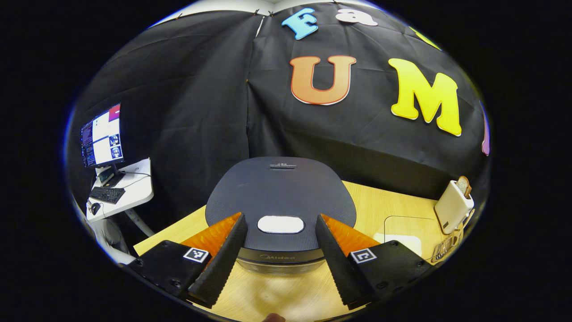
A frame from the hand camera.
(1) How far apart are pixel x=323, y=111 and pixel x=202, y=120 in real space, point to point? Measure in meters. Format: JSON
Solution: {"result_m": 0.627}
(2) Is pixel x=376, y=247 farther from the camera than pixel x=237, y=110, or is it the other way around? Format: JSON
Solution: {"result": "pixel x=237, y=110"}
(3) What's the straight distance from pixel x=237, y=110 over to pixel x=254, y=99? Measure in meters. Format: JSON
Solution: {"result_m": 0.124}
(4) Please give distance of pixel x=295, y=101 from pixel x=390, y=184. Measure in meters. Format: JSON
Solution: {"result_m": 0.591}
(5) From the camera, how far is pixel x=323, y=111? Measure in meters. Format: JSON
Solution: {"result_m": 0.534}
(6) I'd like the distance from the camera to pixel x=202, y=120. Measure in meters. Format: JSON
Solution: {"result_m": 0.669}
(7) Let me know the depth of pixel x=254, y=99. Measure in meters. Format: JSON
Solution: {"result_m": 0.728}
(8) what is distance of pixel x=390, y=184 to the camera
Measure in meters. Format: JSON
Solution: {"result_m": 0.470}
